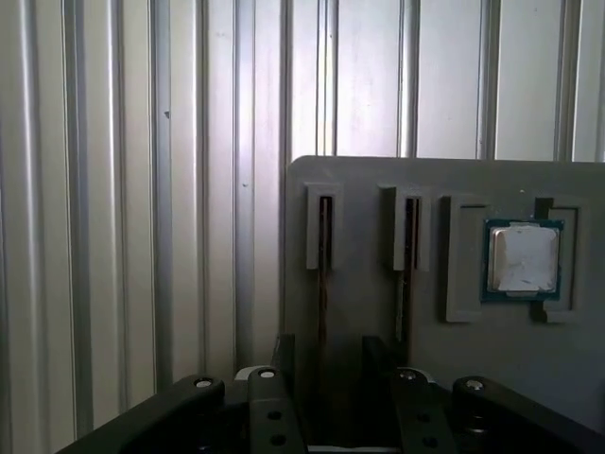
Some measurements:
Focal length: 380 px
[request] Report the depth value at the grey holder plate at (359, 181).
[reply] Its depth is about 172 mm.
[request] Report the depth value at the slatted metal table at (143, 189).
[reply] Its depth is about 179 mm.
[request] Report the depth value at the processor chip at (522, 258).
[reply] Its depth is about 165 mm.
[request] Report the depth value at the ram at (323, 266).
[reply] Its depth is about 157 mm.
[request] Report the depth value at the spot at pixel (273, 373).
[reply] Its depth is about 113 mm.
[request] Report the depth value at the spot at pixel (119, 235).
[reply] Its depth is about 180 mm.
